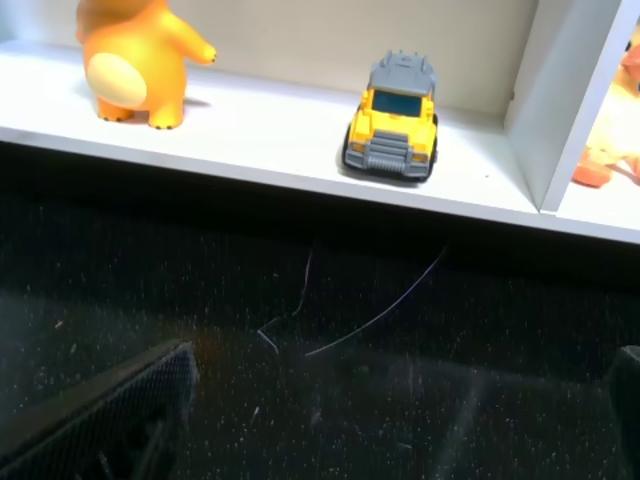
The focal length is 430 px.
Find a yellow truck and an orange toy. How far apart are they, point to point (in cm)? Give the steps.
Yellow truck: at (392, 132), depth ≈ 26.9 cm
Orange toy: at (138, 40), depth ≈ 28.4 cm
Gap in the image plane ≈ 18.0 cm
Depth gap = 28.4 − 26.9 = 1.5 cm
Distance = √(gap in the image plane² + depth gap²) = √(18.0² + 1.5²) = 18.1 cm
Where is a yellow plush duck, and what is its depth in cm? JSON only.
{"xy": [618, 140], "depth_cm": 33.3}
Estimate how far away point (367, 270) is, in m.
0.368
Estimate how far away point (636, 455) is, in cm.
8.7
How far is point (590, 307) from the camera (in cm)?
36.5
